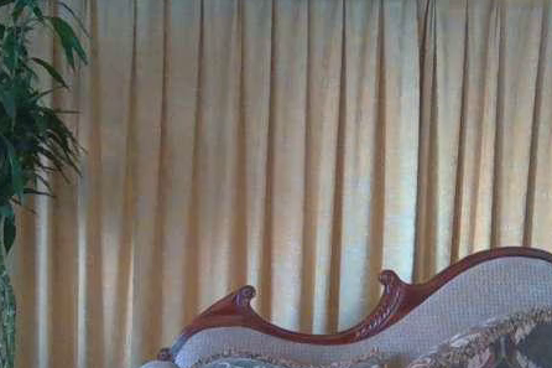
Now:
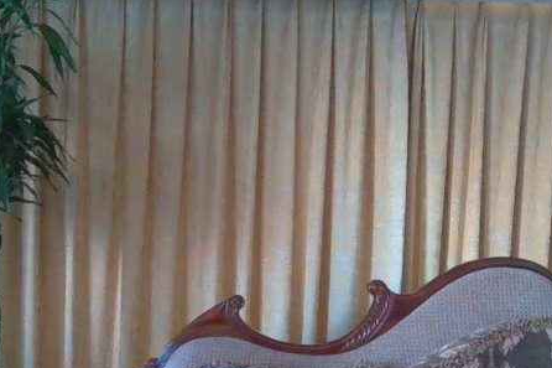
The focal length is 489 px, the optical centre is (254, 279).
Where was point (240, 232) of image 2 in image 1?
[251, 223]
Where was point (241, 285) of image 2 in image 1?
[252, 275]
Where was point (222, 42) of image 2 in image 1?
[232, 33]
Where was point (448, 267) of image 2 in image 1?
[460, 257]
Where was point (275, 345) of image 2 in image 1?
[286, 334]
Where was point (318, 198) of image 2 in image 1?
[329, 189]
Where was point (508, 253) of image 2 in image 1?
[520, 243]
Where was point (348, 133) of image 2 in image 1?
[359, 123]
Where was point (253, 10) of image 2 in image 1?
[263, 0]
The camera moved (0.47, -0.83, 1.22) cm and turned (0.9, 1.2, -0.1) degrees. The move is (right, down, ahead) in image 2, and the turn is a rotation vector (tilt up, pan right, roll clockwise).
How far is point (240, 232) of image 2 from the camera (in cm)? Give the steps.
In image 1: (251, 223)
Lens distortion: small
Without the rotation = (251, 223) rotated by (-0.9, -1.2, 0.1) degrees = (241, 231)
Disparity in x = 241 - 240 = 1 px, too small to triangulate
Estimated depth ≈ 243.5 cm
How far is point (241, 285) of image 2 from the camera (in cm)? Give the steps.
In image 1: (252, 275)
Lens distortion: small
Without the rotation = (252, 275) rotated by (-0.9, -1.2, 0.1) degrees = (242, 283)
Disparity in y = 283 - 285 = -2 px, too small to triangulate
Estimated depth ≈ 243.4 cm
